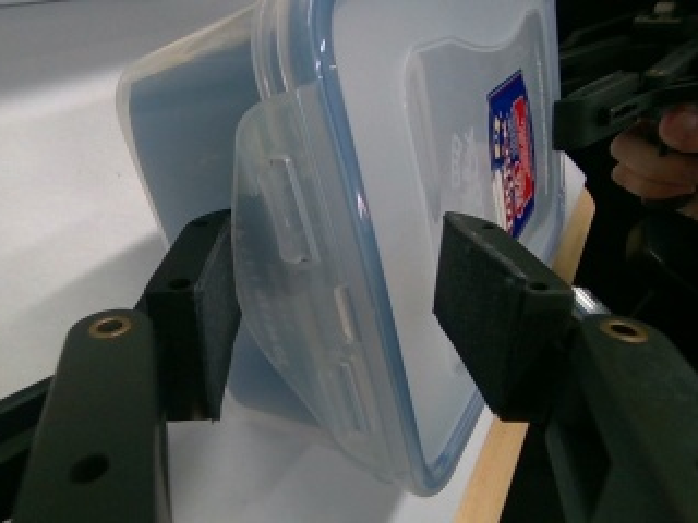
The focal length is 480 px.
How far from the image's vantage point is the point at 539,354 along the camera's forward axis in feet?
0.271

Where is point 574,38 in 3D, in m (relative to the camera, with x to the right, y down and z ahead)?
(0.124, -0.124, 0.273)

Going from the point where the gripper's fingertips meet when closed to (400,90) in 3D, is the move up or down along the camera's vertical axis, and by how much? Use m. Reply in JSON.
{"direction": "up", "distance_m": 0.047}

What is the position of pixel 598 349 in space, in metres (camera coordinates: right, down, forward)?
(0.035, 0.012, 0.070)

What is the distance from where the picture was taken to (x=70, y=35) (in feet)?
0.632

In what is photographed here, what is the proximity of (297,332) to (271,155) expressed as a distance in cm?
4.3

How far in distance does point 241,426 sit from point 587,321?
11.1cm

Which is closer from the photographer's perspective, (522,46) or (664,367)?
(664,367)

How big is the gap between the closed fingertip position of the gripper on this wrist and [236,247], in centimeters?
2.8

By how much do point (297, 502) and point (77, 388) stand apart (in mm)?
109

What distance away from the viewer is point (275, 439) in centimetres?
15.4

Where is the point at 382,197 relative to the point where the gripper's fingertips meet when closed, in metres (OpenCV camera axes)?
(0.008, -0.018, 0.007)

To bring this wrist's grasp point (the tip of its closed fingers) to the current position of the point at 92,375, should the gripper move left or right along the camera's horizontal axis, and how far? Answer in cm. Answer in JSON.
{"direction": "left", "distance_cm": 3.5}

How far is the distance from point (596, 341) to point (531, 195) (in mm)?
171

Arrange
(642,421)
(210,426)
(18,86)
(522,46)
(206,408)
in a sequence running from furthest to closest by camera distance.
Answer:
(522,46)
(18,86)
(210,426)
(206,408)
(642,421)

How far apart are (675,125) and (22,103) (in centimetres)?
27.4

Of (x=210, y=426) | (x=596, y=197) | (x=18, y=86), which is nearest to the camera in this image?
(x=210, y=426)

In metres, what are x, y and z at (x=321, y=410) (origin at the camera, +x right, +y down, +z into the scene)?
(-0.007, 0.039, 0.124)

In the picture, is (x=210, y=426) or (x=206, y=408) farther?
(x=210, y=426)

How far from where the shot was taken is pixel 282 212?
0.329ft

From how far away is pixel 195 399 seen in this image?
0.082m

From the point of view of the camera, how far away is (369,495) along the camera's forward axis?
0.164 m

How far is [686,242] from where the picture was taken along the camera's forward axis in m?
0.374

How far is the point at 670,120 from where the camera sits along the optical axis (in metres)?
0.228

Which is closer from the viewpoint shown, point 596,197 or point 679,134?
point 679,134

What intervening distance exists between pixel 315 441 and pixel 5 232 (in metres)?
0.121

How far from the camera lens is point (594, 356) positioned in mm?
68
